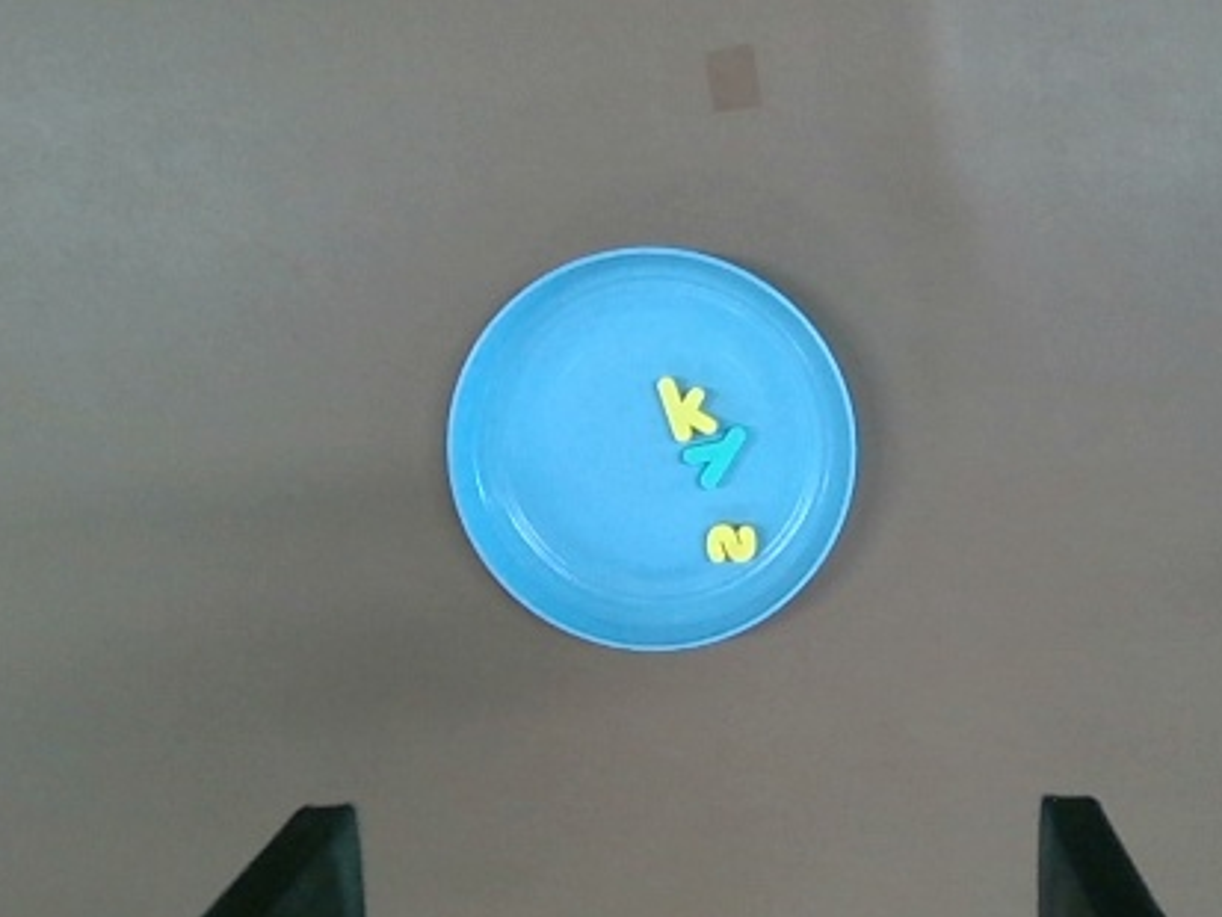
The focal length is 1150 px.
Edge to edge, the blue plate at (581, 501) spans 197mm.
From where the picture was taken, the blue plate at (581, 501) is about 578mm away.
